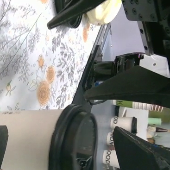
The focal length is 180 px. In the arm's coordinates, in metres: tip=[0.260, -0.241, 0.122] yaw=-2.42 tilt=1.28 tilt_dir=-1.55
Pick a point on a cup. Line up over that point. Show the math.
Cup: at (29, 148)
Going straight down, the gripper lands at: (60, 130)
Gap right in the image ≈ -0.010 m
Gap up in the image ≈ -0.016 m
Image right, in the arm's axes = (cos(yaw), sin(yaw)) = (cos(-2.42), sin(-2.42)) = (-0.751, -0.661)
Image up, in the arm's axes = (-sin(yaw), cos(yaw)) = (0.661, -0.751)
Move = gap right * image right + gap up * image up = -0.010 * (-0.751, -0.661) + (-0.016) * (0.661, -0.751) = (-0.003, 0.019) m
New position = tip + move = (0.260, -0.241) + (-0.003, 0.019) = (0.257, -0.222) m
Distance to move = sqrt((-0.003)^2 + 0.019^2) = 0.019 m
Lined up to begin with (within 0.02 m)? 0.019 < 0.02, so yes
